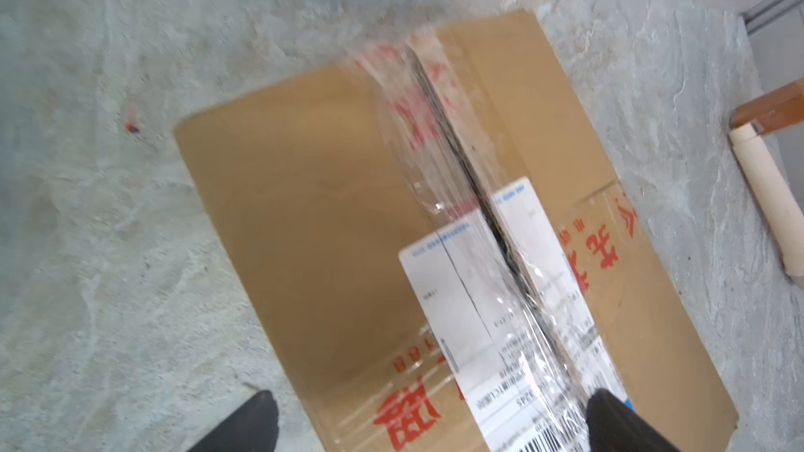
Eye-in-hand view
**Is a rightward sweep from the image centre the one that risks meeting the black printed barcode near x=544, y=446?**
yes

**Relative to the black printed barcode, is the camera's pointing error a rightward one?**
no

